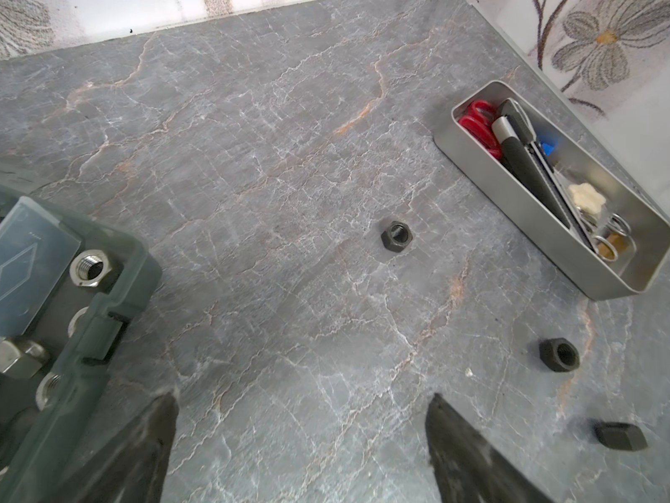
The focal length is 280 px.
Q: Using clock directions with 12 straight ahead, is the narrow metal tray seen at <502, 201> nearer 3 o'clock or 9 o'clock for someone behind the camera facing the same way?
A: 3 o'clock
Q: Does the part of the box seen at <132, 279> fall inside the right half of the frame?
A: no
